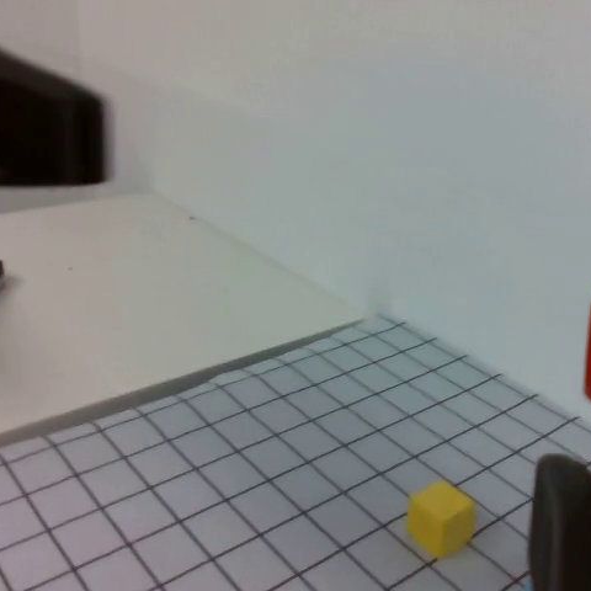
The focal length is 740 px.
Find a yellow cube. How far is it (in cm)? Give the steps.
Pixel: (441, 518)
Endpoints: (412, 538), (472, 497)
Apparent span = √((472 − 412)² + (538 − 497)²) = 73 px
Physical span ≈ 5.3 cm
Depth = focal length × physical span ÷ apparent span = 740 × 5.3 ÷ 73 = 53.7 cm
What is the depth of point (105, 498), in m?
0.571
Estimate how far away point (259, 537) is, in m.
0.541
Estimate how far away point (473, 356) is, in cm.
78.4
